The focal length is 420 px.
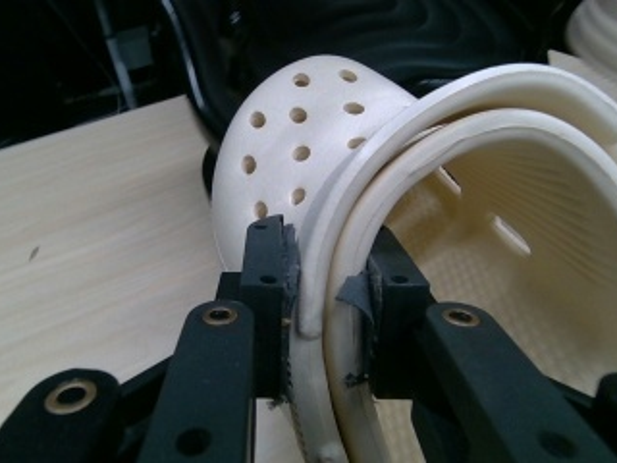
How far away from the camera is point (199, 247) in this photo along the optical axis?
346 mm

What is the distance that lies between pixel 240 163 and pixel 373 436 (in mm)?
103

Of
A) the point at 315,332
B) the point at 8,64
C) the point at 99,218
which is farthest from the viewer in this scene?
the point at 8,64

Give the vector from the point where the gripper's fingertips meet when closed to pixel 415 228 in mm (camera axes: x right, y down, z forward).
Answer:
(46, -9, 80)

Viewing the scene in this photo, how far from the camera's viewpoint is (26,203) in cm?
39.7

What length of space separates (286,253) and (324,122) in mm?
72

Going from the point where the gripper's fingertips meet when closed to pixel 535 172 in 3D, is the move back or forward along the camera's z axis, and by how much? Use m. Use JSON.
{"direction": "forward", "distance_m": 0.021}

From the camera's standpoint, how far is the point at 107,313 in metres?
0.298

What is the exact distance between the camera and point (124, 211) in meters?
0.384

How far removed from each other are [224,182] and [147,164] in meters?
0.322

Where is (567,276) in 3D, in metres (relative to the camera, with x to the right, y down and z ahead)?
(0.096, 0.017, 0.161)

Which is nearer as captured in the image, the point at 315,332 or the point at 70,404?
the point at 70,404

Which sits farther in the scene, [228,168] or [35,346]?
[35,346]

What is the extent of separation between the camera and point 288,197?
0.130m

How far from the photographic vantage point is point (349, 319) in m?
0.087

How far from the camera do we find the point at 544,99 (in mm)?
106

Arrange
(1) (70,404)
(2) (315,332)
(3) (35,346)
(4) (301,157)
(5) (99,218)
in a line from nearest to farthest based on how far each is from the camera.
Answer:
(1) (70,404), (2) (315,332), (4) (301,157), (3) (35,346), (5) (99,218)

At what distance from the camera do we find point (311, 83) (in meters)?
0.168

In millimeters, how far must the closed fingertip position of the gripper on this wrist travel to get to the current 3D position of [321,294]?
28

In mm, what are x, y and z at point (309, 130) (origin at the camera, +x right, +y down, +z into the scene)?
(0, -36, 150)

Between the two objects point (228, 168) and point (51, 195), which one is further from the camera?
point (51, 195)

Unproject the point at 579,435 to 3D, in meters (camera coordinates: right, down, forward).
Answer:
(0.032, 0.024, 0.051)

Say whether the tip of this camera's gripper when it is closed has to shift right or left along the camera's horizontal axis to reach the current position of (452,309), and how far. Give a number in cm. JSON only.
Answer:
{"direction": "right", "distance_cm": 2.3}

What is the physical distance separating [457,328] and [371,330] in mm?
18

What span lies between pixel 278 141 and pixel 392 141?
2.67 inches

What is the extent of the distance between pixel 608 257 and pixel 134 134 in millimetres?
482

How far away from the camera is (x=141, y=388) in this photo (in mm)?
66
